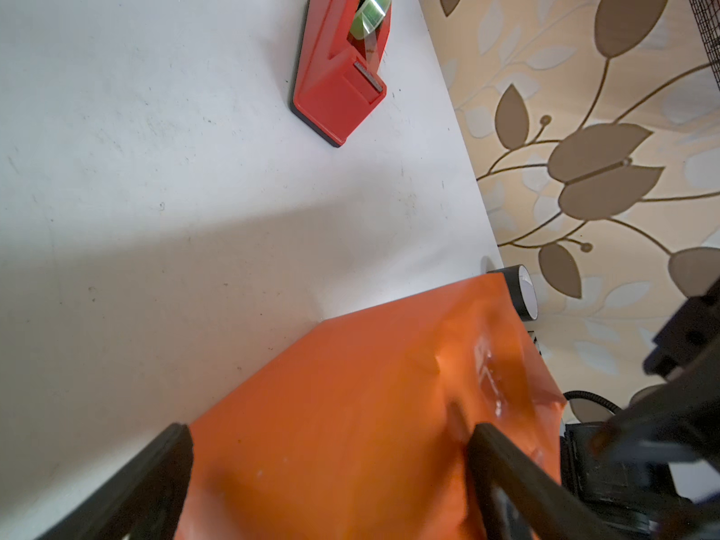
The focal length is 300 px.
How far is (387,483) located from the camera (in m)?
0.07

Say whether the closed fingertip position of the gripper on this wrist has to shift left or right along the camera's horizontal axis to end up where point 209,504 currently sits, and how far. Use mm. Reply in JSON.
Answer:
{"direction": "left", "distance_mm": 36}

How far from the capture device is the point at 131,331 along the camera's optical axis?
0.450ft

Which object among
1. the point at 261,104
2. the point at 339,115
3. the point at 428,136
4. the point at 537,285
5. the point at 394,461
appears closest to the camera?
the point at 394,461

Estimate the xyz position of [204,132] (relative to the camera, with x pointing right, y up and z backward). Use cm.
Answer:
(-10.3, 8.5, -18.9)

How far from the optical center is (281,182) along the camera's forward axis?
23.0 cm

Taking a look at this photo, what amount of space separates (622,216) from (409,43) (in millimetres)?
460

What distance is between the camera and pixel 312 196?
25.4 cm

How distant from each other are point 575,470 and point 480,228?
350mm

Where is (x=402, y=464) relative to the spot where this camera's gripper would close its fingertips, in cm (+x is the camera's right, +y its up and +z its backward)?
(2.0, 0.5, 1.6)

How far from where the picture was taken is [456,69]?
65.6 cm

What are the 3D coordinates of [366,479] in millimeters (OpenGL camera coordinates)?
(1, -48, -74)

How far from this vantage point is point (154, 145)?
163mm

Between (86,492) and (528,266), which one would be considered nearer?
(86,492)

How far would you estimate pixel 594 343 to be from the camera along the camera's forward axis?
63.4cm

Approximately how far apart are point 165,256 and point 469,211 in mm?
495

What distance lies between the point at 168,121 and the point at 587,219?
67.8 centimetres

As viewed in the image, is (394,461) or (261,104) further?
(261,104)

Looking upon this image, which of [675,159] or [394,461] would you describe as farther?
[675,159]

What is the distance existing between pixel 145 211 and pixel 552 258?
0.69 m

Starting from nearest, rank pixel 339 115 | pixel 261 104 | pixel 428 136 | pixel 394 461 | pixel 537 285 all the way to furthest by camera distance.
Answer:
pixel 394 461, pixel 261 104, pixel 339 115, pixel 428 136, pixel 537 285

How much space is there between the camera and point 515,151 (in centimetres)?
63.0

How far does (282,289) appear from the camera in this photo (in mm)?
210

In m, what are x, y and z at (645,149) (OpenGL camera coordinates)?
(0.457, 0.183, -0.531)

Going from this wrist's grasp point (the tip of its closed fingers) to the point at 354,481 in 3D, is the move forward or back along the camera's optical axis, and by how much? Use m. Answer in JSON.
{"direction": "back", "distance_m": 0.020}

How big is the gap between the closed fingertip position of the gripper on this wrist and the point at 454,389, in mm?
42

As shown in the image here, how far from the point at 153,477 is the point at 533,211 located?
709 millimetres
